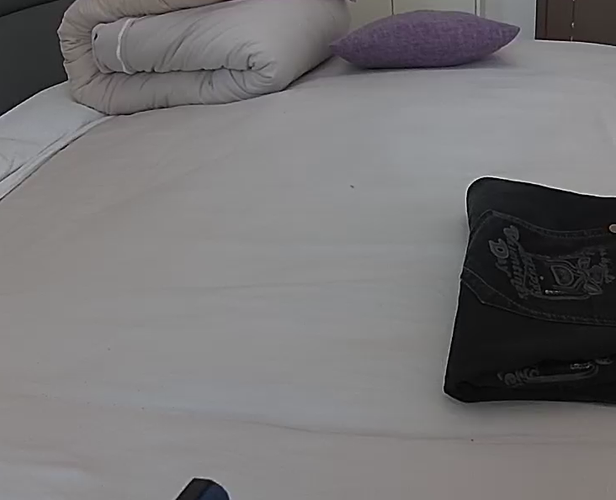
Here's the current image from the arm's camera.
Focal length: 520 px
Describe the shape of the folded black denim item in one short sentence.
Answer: It is a flat, roughly rectangular bundle with rounded corners.
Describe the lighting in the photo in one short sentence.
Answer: The lighting is soft, even and slightly dim.
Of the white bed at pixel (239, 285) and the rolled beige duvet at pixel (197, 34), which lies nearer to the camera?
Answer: The white bed
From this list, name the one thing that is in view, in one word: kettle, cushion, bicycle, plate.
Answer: Cushion
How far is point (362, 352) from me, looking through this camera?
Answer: Approx. 37.4 centimetres
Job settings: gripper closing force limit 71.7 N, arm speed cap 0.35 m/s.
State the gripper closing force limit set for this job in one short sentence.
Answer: The gripper closing force limit is 71.7 N.
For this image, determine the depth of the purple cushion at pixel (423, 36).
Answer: Approx. 118.8 centimetres
